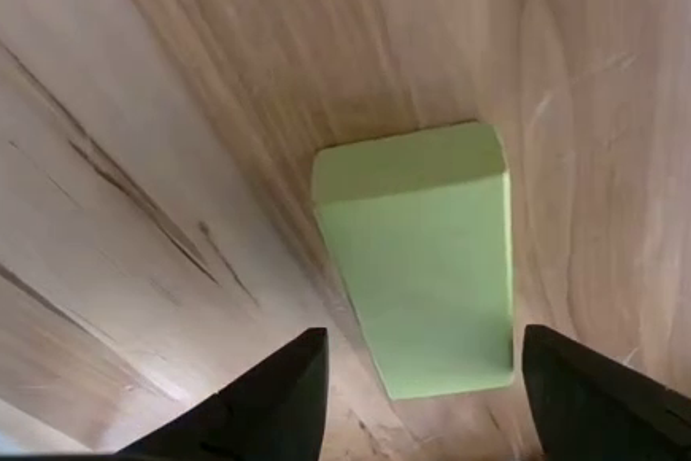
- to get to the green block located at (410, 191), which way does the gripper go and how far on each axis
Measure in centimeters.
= left: 0.7, up: 3.8, back: 2.1
